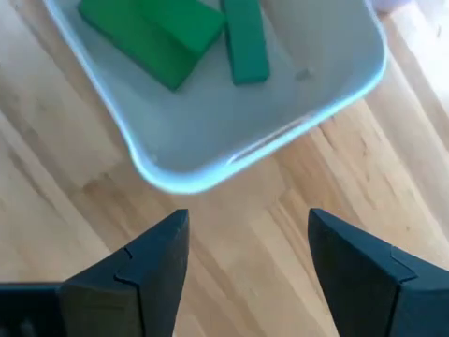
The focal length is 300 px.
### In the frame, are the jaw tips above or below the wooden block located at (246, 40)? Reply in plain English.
In the frame, the jaw tips are below the wooden block located at (246, 40).

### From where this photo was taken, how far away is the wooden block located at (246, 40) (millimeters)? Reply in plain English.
The wooden block located at (246, 40) has a depth from the camera of 208 mm.

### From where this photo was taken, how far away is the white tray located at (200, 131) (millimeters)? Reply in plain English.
The white tray located at (200, 131) has a depth from the camera of 218 mm.

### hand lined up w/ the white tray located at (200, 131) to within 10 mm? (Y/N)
N.

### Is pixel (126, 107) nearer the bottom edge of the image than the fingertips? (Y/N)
N.

